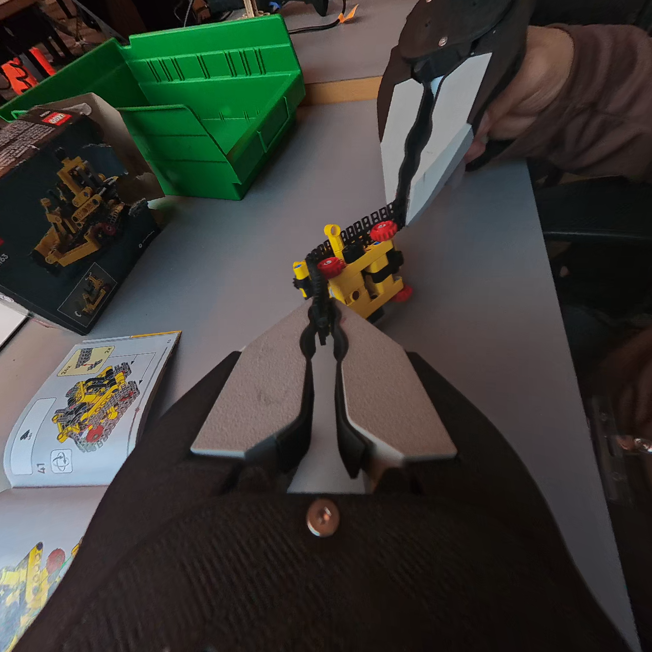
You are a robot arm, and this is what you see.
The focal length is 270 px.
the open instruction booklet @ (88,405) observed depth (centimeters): 20.4
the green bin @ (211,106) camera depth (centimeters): 42.7
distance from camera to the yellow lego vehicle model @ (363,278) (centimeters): 18.9
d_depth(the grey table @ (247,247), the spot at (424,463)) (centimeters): 22.2
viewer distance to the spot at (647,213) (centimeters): 27.7
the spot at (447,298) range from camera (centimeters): 21.8
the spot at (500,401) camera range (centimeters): 17.5
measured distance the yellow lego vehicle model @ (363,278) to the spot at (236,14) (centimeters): 87.2
